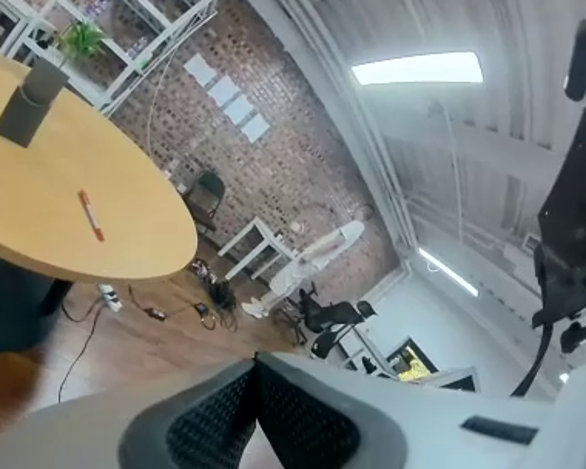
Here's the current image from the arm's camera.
Let me check the distance from the marker at (90, 215) to the surface at (390, 318).
=> 507.5 centimetres
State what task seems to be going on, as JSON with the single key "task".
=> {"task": "picking up the marker from the table, perhaps to put it in the dark grey cylindrical container"}
How far does the surface at (338, 269) lie from the point of view of this shot?
=> 428.8 centimetres
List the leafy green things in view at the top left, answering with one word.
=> Plant
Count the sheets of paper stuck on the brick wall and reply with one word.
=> Four
